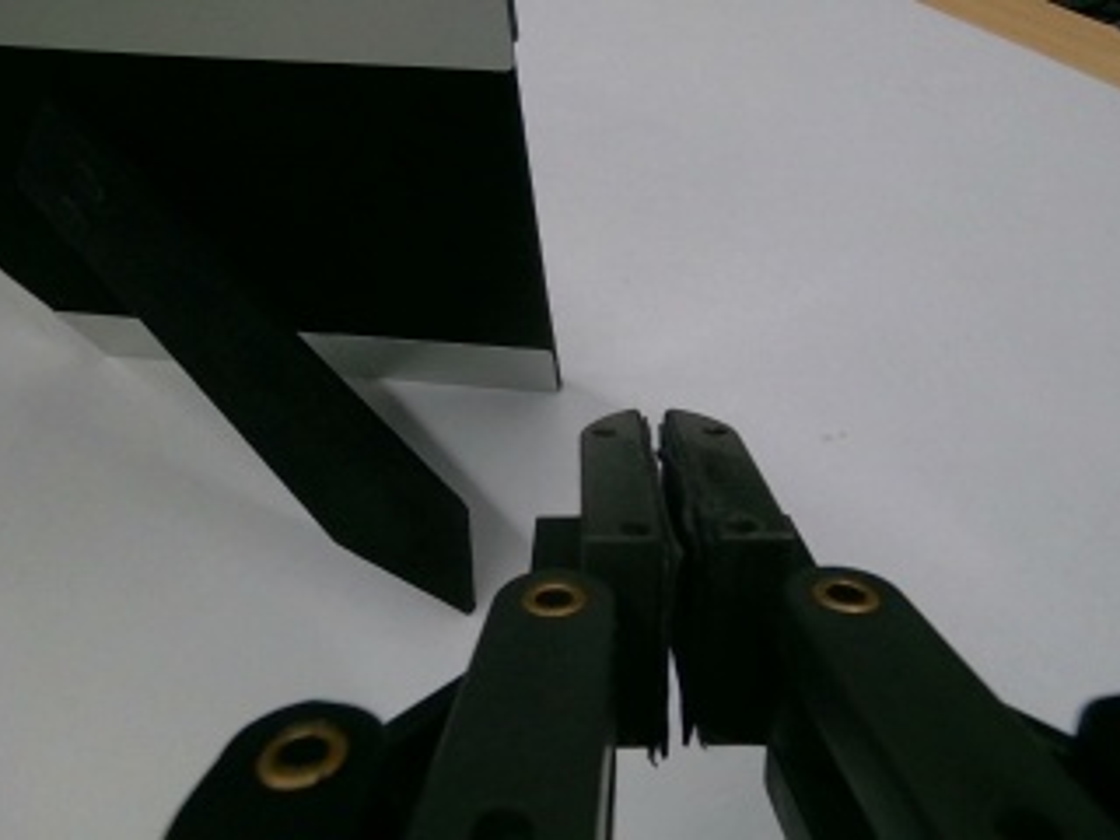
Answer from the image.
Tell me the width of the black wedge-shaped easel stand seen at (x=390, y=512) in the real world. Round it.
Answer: About 0.02 m, judging by the image.
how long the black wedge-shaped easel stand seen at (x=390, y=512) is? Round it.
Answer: Looks like 0.14 m.
